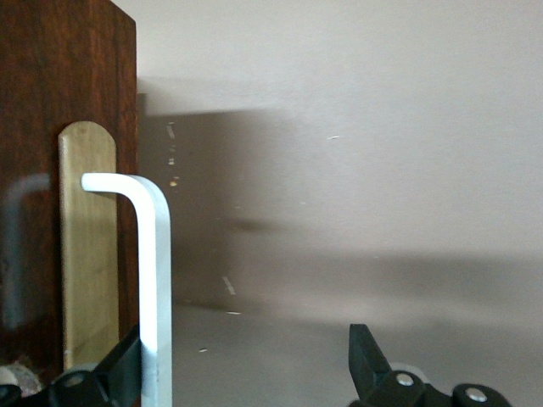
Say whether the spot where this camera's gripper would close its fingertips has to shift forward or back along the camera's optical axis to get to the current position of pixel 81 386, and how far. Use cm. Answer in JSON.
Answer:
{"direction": "back", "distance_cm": 6.1}

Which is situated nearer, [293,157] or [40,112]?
[40,112]

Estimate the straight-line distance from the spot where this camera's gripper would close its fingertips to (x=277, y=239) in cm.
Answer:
11.0

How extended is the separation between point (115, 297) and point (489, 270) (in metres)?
0.24

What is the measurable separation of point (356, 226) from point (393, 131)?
0.07 m

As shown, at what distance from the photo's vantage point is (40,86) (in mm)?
134

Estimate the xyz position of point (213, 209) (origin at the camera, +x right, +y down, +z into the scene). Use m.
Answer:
(-0.052, 0.002, 0.279)

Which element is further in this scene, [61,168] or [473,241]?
[473,241]

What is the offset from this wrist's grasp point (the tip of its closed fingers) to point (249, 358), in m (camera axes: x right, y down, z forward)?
(-0.011, 0.068, 0.117)

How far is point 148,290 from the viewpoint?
130 millimetres

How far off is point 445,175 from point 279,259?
140mm

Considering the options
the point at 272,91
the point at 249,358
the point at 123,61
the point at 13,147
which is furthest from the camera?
the point at 249,358

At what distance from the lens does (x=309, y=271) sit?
26.3 cm

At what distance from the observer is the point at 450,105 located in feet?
0.75

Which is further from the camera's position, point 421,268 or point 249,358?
point 249,358

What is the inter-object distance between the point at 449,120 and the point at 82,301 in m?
0.25

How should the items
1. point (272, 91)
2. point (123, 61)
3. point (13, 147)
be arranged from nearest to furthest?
point (13, 147), point (123, 61), point (272, 91)

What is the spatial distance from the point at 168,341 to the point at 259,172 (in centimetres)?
15.8

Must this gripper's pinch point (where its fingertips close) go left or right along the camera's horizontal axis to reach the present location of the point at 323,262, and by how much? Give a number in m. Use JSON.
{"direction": "right", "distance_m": 0.049}

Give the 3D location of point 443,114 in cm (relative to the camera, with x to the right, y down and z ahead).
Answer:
(12.0, -6.5, 23.1)

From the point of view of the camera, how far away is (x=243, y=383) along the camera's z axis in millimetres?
284

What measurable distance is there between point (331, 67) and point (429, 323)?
8.10 inches

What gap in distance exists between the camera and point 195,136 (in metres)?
0.28

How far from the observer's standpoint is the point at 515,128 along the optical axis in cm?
22.1

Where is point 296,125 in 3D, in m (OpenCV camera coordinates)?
(0.017, -0.064, 0.257)

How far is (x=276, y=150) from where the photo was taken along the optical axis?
0.26 meters

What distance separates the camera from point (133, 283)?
0.18 metres
